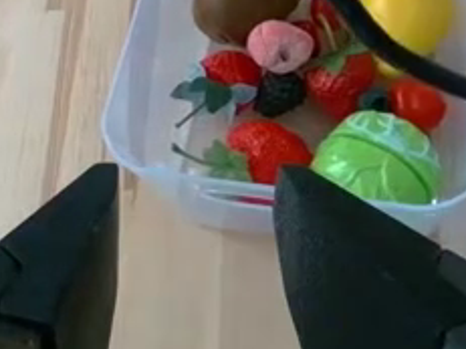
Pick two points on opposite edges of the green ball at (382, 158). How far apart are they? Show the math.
Real size ≈ 4.3 cm
Edge pixels: (332, 133), (438, 186)
Size in the image = sqrt((438 - 332)^2 + (186 - 133)^2) = 119 px
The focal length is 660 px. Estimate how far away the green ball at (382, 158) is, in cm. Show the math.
Distance = focal length * real size / size in the image = 660 * 4.3 / 119 = 23.8 cm
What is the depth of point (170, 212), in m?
0.316
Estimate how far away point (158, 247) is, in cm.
30.9
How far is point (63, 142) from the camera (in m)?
0.350
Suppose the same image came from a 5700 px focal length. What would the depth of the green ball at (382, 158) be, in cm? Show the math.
Distance = focal length * real size / size in the image = 5700 * 4.3 / 119 = 206.0 cm
